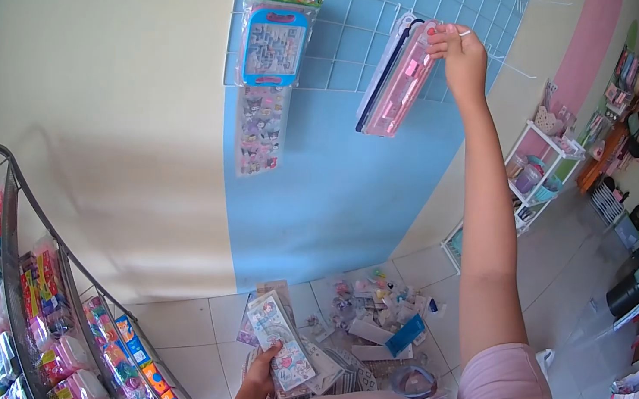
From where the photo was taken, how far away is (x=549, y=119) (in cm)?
63.3

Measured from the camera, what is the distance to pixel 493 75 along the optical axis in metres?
0.528

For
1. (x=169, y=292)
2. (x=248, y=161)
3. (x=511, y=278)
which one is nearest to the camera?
(x=511, y=278)

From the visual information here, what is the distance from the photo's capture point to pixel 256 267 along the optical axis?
0.808m

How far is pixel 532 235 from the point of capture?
4.784 feet

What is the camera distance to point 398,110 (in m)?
0.401

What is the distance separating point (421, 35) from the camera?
315 mm

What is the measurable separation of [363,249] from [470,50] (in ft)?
2.595

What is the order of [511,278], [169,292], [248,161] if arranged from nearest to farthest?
[511,278]
[248,161]
[169,292]

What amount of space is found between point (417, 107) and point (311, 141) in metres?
0.252

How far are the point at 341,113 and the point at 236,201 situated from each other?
0.298 metres

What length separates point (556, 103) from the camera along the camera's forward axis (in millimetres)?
701

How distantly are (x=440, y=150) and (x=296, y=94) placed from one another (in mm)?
475

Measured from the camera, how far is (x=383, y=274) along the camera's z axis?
1.045 m

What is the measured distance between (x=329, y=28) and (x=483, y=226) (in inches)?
14.45

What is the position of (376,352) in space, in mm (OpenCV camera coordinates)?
(185, 529, 785)

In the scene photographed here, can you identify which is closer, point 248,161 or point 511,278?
point 511,278

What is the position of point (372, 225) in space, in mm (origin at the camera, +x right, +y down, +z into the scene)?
(171, 84, 853)

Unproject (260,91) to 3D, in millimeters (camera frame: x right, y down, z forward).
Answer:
(-78, -137, 316)

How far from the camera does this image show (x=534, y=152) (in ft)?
3.536

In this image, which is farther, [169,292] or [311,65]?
[169,292]

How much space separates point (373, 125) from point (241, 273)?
24.72 inches
